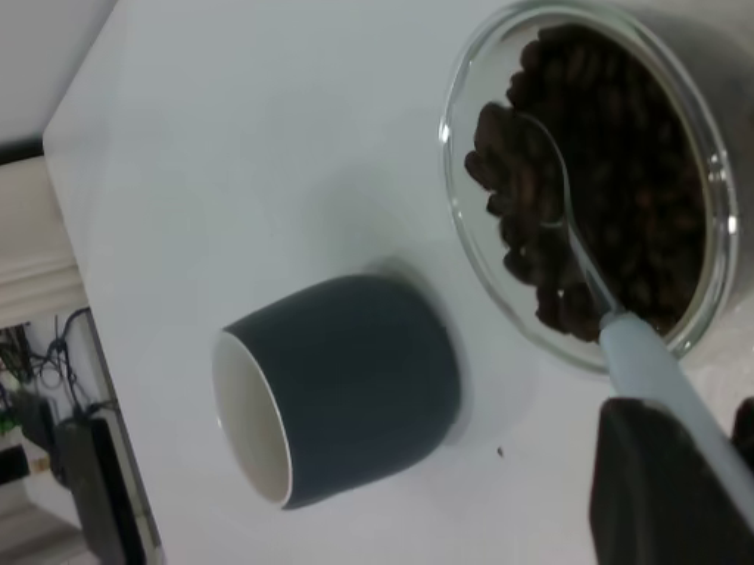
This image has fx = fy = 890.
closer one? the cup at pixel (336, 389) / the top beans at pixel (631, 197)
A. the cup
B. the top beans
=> B. the top beans
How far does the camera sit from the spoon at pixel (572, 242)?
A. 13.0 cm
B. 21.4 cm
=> B. 21.4 cm
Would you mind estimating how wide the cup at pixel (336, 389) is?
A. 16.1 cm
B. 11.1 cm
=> B. 11.1 cm
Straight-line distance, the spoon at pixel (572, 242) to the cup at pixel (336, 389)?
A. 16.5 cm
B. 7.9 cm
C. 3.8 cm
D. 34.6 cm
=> A. 16.5 cm
